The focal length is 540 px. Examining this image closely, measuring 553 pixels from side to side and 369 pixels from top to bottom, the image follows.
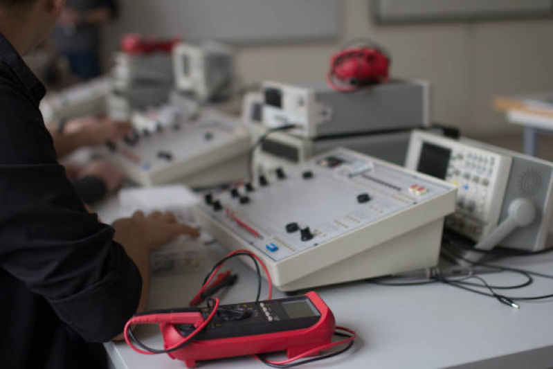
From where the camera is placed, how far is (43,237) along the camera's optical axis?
0.74 m

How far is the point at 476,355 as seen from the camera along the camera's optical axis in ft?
2.69

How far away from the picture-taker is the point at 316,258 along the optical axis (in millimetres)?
1007

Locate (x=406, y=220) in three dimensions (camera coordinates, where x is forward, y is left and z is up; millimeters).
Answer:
(1039, -250, -69)

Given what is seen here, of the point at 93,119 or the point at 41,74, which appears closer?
the point at 93,119

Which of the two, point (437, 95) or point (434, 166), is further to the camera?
point (437, 95)

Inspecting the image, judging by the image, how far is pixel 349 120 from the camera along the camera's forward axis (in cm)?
152

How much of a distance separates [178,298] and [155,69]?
214 cm

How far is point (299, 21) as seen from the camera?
514 centimetres

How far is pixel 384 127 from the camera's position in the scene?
1.56m

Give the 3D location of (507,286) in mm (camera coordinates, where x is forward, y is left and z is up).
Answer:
(1058, -452, -200)

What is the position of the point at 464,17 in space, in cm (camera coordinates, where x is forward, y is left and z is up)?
(565, -197, 174)

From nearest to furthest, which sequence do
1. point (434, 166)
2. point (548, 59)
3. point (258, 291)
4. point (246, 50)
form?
1. point (258, 291)
2. point (434, 166)
3. point (246, 50)
4. point (548, 59)

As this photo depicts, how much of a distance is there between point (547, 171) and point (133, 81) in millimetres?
2338

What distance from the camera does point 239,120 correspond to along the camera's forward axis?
2215 mm

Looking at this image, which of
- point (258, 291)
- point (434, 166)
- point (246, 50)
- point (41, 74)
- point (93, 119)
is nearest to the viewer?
point (258, 291)

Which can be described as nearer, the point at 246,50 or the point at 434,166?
the point at 434,166

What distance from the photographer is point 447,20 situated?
5637mm

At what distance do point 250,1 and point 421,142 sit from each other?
3.98 meters

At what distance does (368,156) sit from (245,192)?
356 millimetres

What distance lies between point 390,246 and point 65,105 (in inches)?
104

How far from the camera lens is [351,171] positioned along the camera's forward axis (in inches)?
49.4

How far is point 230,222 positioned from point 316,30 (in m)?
4.33
